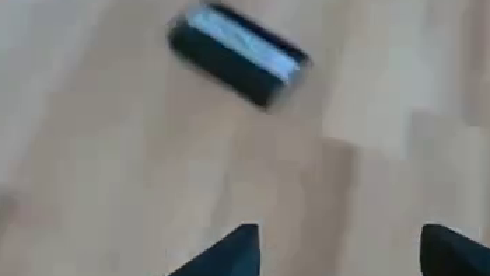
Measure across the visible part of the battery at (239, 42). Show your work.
Actual size ≈ 3.7 cm
Edges: (216, 78), (252, 22)
Size in the image = √((252 - 216)² + (78 - 22)²) = 67 px
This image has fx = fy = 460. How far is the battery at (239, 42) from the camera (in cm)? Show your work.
Distance from the camera = focal length × actual size / size in the image = 460 × 3.7 / 67 = 25.4 cm
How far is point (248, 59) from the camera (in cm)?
23.1
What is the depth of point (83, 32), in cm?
23.7
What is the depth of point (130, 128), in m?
0.217
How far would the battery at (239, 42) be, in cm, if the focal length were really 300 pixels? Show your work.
Distance from the camera = focal length × actual size / size in the image = 300 × 3.7 / 67 = 16.6 cm
